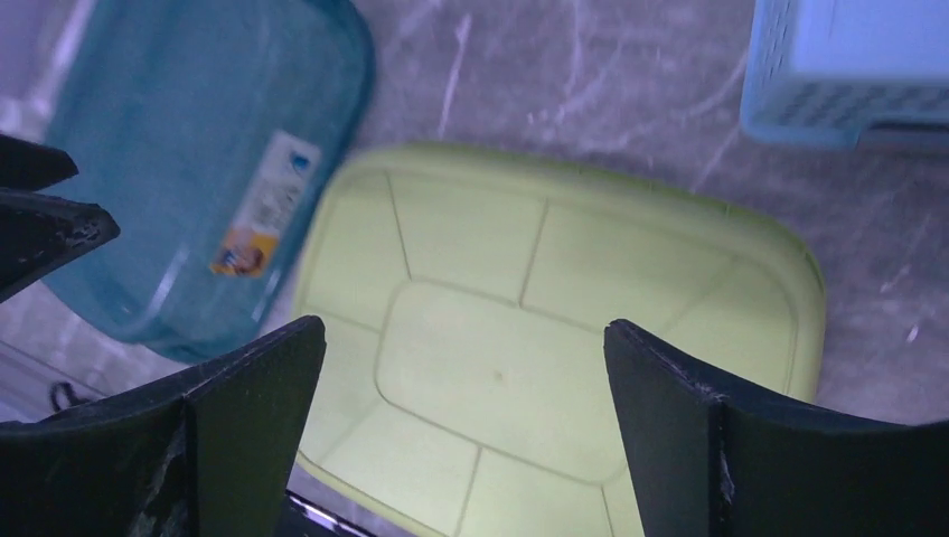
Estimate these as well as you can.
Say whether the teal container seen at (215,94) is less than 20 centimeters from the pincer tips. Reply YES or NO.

NO.

